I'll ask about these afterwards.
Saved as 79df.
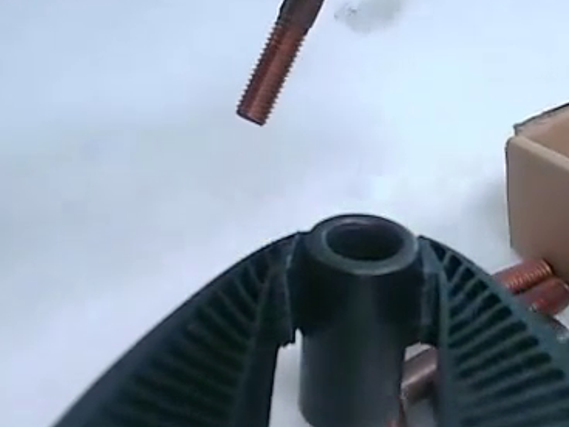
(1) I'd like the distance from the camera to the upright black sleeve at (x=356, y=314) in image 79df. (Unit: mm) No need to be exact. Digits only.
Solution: 116
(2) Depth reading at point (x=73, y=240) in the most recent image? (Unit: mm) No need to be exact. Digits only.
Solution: 256
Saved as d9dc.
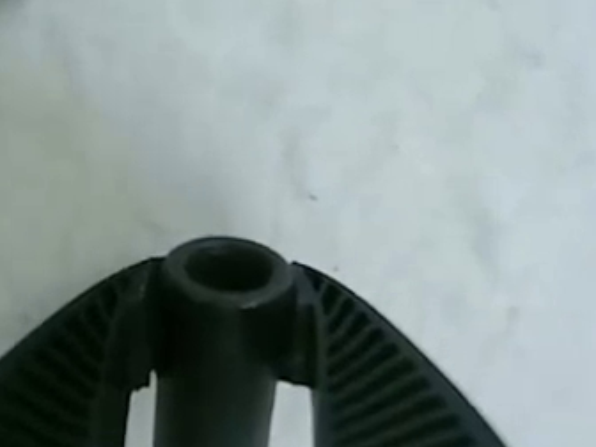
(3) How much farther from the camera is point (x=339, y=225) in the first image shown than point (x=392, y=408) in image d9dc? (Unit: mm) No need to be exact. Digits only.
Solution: 26
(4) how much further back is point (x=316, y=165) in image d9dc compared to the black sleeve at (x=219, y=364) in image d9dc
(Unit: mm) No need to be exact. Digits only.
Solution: 34
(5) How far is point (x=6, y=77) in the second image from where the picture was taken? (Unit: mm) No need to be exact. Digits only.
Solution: 141
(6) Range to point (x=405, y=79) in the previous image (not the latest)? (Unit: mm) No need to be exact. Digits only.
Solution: 346
